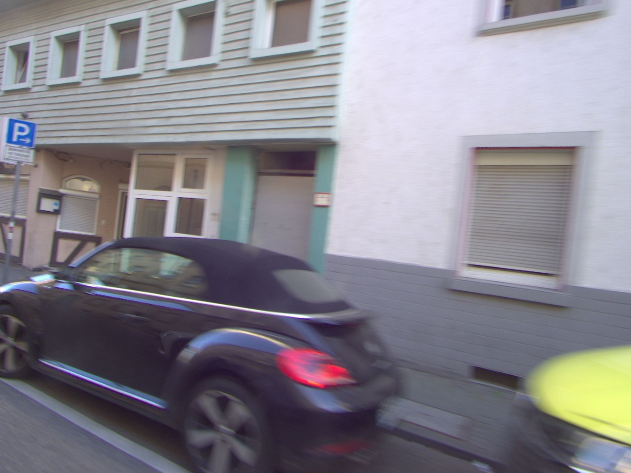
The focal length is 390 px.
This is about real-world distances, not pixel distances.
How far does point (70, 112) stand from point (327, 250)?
6782mm

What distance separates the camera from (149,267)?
9.53 ft

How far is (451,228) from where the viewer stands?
5169mm

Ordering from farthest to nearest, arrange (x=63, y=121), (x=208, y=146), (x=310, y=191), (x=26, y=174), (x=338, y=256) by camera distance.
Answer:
1. (x=26, y=174)
2. (x=63, y=121)
3. (x=208, y=146)
4. (x=310, y=191)
5. (x=338, y=256)

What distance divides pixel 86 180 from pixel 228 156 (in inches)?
212

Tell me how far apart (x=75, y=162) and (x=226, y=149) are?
5427 mm

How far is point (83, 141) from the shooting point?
8171mm

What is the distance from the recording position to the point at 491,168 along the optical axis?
5165 millimetres

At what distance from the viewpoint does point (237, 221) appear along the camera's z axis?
6655 mm

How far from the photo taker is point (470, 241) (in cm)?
523

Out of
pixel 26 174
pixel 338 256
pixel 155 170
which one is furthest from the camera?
pixel 155 170

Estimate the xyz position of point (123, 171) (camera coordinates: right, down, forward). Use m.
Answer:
(-5.06, -1.65, 10.08)

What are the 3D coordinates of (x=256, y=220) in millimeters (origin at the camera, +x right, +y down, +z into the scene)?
(-1038, -267, 6840)

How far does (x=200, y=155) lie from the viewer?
746 cm

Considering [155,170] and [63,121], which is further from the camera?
[155,170]

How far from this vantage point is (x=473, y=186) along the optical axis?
5245 mm

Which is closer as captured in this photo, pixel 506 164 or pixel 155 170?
pixel 506 164

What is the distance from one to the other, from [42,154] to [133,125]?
343cm

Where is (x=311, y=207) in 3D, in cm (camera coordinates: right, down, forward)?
(-8, -45, 641)

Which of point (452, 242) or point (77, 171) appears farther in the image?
point (77, 171)

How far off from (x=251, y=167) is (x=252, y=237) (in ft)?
3.89

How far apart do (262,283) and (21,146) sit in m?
5.97

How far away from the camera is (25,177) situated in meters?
9.67
